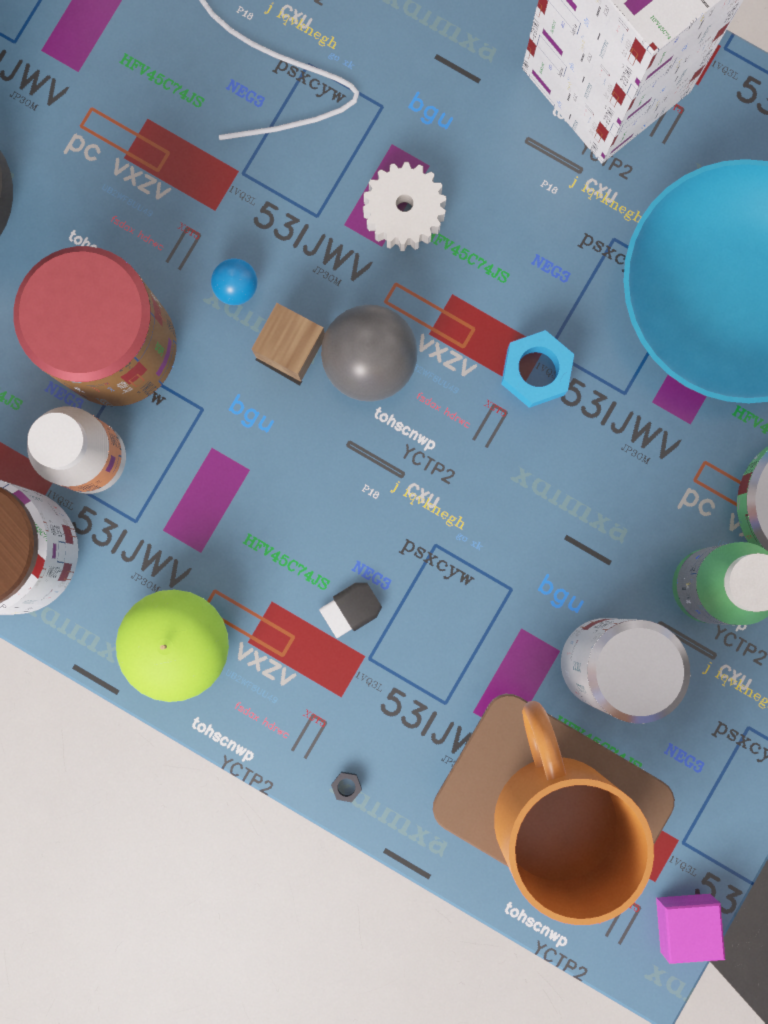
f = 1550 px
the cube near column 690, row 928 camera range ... 88.4 centimetres
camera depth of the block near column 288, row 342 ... 90.7 centimetres
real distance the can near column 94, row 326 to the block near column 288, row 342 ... 12.6 centimetres
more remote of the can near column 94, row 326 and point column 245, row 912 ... point column 245, row 912
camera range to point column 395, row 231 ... 92.5 centimetres
